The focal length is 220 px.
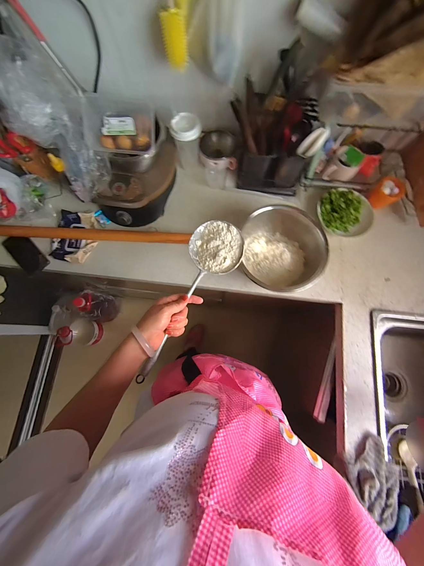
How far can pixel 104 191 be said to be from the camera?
61.8 cm

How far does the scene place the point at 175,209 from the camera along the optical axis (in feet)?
2.412

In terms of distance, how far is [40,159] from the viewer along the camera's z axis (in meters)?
0.639

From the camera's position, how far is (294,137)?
0.586 meters

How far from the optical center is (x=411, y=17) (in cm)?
37.1

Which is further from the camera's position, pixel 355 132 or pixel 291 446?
pixel 355 132

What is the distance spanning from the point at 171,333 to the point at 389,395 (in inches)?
36.17

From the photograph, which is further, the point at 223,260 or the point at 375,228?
the point at 375,228

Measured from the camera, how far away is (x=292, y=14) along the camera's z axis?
43.5 centimetres

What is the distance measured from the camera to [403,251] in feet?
2.231

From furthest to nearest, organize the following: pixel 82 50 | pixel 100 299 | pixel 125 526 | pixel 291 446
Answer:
pixel 100 299 > pixel 82 50 > pixel 291 446 > pixel 125 526

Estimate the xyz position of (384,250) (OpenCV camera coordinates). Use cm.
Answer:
(55.0, -10.3, 68.4)

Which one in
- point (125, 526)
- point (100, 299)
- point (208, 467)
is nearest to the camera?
point (125, 526)

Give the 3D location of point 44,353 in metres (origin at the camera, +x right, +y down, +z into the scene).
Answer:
(-0.981, 0.415, 1.261)

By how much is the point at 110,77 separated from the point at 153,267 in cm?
55.1

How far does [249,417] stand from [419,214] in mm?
828

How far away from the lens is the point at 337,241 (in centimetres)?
68.9

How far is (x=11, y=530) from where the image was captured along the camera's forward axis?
141 mm

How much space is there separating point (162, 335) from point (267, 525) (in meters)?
0.300

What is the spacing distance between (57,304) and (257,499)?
1.293 m

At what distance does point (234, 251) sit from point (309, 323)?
3.257 feet

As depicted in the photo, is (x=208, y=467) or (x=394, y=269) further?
(x=394, y=269)

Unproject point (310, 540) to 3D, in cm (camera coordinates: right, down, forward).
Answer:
(7.4, 19.5, 16.3)
